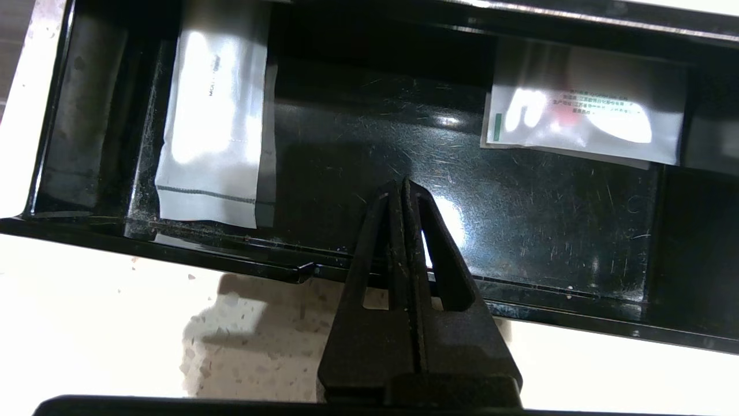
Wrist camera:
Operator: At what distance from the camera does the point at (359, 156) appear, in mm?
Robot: 149
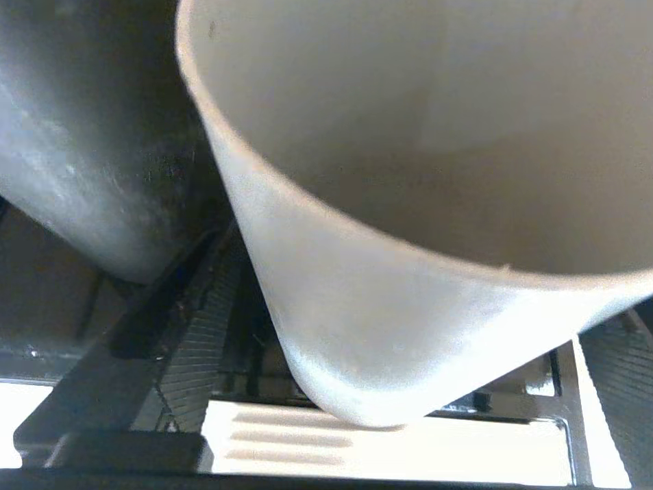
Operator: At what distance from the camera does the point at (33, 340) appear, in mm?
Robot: 164
